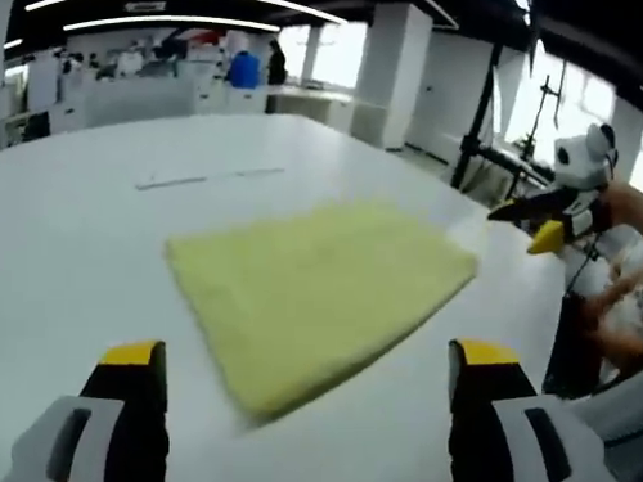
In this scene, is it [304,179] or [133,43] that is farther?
[133,43]

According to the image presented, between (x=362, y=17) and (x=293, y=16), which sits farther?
(x=293, y=16)

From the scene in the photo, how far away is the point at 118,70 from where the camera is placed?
11.441 ft

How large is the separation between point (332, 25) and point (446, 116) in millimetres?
3276

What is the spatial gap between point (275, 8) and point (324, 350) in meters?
6.884

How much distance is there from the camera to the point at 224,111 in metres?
2.069

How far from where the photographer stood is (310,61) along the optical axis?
208.37 inches

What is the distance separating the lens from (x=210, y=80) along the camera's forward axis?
186.6 cm

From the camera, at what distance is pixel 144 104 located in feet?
2.545

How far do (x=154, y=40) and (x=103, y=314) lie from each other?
686.5cm

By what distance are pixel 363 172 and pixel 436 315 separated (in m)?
0.423

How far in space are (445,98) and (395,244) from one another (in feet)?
16.141

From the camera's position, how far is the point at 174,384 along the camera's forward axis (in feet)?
0.520

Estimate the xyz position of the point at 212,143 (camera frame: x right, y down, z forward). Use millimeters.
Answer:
(-268, -241, 609)

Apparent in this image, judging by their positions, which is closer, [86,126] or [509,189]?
[86,126]

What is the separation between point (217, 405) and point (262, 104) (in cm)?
256.5

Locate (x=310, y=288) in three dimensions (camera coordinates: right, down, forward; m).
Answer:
(-0.011, 0.048, 0.274)

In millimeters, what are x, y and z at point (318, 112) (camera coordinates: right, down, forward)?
(-24, -1496, 2944)

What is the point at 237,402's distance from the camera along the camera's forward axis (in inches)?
6.40

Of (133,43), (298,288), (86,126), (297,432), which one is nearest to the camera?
(297,432)

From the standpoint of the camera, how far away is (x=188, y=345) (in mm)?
190

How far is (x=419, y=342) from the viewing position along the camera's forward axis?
24.2cm

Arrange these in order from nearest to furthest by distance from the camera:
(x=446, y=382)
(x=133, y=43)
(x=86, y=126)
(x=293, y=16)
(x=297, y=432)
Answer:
1. (x=297, y=432)
2. (x=446, y=382)
3. (x=86, y=126)
4. (x=133, y=43)
5. (x=293, y=16)
